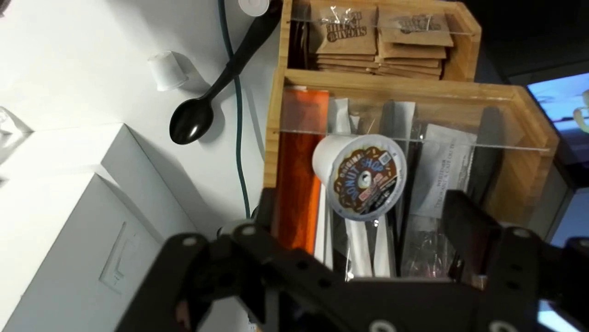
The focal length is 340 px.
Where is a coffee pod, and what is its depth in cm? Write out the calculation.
Location: (359, 163)
Endpoints: (359, 136), (360, 221)
Size in pixels = √((360 - 359)² + (221 - 136)²) = 85 px
Physical size ≈ 5.0 cm
Depth = focal length × physical size / size in pixels = 340 × 5.0 / 85 = 20.0 cm
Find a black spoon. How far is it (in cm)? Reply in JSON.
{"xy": [191, 120], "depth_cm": 57.5}
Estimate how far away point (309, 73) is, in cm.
22.1
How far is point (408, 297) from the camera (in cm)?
8.9
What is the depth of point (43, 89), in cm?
57.4
